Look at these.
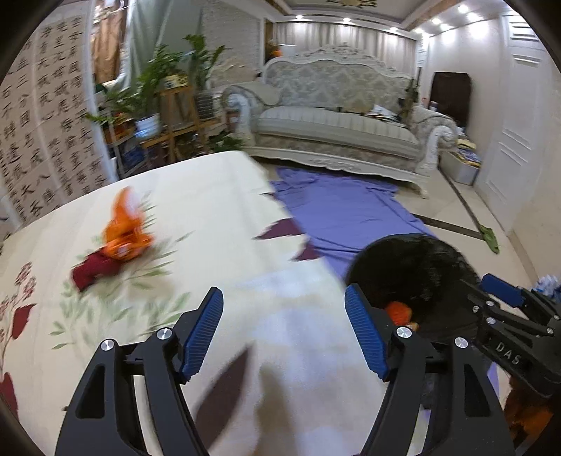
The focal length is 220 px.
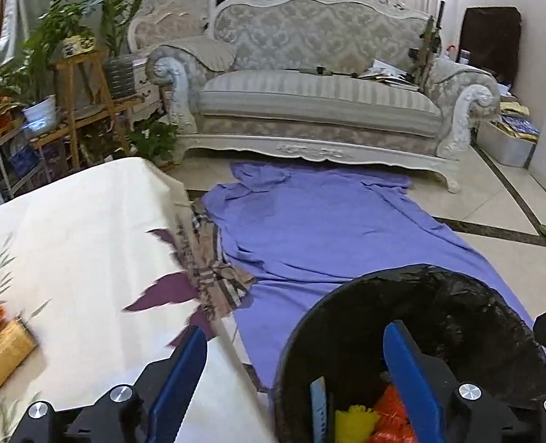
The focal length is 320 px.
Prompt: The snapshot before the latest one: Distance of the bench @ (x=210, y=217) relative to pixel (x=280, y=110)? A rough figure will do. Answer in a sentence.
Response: Pixel (x=280, y=110) and the bench @ (x=210, y=217) sit about 1.5 metres from each other.

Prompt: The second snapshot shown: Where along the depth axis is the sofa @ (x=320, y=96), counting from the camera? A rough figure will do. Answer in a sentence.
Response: The range from the camera to the sofa @ (x=320, y=96) is 1.4 metres.

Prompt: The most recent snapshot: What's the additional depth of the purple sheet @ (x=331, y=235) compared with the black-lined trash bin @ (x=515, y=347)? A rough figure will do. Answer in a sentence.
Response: The distance from the camera to the purple sheet @ (x=331, y=235) minus the distance to the black-lined trash bin @ (x=515, y=347) comes out to 1.0 metres.

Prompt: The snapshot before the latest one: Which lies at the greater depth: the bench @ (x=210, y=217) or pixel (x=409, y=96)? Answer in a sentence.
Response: Of the bench @ (x=210, y=217) and pixel (x=409, y=96), the one with the larger depth is pixel (x=409, y=96).

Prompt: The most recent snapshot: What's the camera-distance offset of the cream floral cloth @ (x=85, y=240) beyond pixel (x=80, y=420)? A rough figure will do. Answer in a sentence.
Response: From the viewpoint, the cream floral cloth @ (x=85, y=240) is farther than pixel (x=80, y=420) by approximately 0.2 metres.

